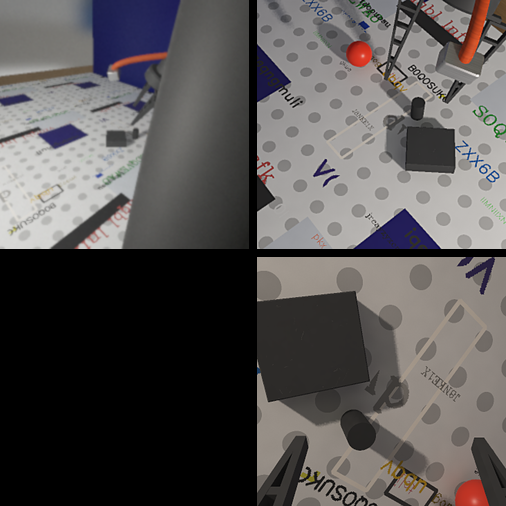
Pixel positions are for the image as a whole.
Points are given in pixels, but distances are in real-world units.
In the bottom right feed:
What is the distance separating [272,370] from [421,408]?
0.386ft

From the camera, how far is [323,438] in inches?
7.98

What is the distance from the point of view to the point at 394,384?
8.33 inches

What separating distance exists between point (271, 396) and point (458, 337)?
0.488ft

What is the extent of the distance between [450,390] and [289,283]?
0.484 feet

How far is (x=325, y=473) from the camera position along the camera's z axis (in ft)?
0.683

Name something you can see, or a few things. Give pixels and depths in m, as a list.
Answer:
- cap (357, 430): 0.175 m
- box (307, 343): 0.169 m
- ball (471, 494): 0.220 m

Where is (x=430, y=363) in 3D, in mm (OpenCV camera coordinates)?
(40, -14, 217)

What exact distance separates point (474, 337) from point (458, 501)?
0.459 ft

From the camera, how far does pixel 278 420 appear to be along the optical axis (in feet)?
0.627

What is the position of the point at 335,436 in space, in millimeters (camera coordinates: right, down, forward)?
(-35, 42, 205)

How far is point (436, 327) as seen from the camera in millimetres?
213

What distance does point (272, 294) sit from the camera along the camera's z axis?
0.176m

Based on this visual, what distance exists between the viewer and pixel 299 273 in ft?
0.586

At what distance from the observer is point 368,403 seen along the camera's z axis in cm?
20.8
